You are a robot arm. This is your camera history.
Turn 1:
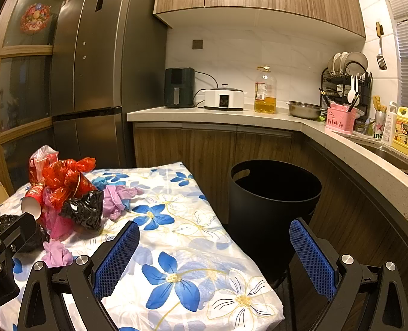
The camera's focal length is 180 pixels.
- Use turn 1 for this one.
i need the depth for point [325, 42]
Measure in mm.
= 1003
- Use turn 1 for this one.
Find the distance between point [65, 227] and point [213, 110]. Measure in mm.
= 1042
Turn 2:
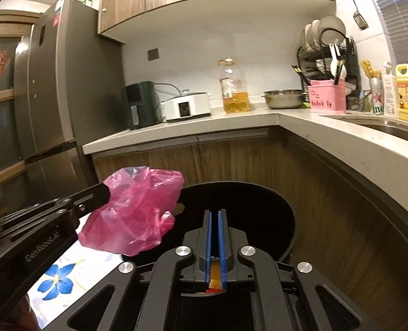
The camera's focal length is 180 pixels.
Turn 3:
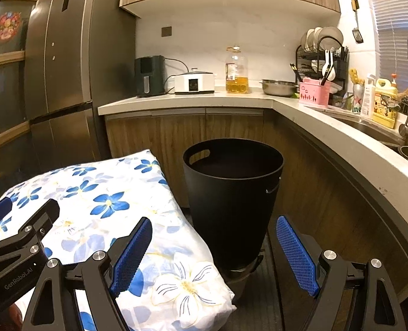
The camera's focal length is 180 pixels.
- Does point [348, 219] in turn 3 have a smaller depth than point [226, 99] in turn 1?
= Yes
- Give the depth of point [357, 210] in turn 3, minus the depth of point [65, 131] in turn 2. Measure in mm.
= -469
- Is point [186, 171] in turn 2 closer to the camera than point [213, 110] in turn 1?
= Yes
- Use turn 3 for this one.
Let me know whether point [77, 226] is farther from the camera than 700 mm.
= No
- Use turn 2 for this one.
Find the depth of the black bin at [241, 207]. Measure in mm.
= 307
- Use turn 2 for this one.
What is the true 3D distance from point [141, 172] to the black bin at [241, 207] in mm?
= 190
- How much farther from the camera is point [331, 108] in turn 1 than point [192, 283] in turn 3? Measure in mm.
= 532
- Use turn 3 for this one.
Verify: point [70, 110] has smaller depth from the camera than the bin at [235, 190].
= No
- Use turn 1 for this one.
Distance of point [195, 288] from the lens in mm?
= 212
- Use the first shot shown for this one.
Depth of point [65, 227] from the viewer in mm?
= 264
